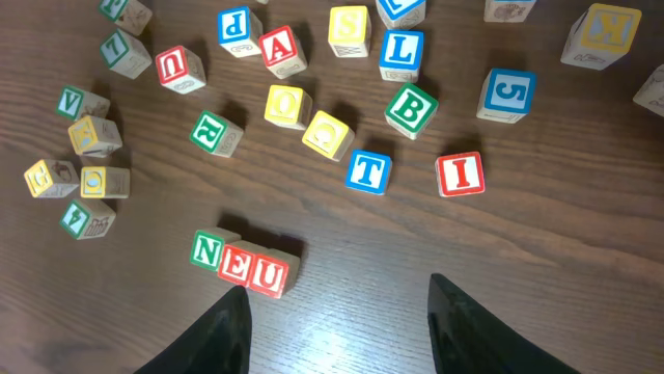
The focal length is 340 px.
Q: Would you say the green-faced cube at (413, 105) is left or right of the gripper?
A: right
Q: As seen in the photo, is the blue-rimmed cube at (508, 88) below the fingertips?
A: no
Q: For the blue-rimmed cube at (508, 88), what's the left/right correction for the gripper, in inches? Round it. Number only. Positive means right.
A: +5
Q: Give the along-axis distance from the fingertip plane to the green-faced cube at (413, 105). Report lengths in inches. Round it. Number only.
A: 7
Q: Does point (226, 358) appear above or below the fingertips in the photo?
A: below
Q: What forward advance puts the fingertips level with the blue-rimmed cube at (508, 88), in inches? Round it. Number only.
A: 7
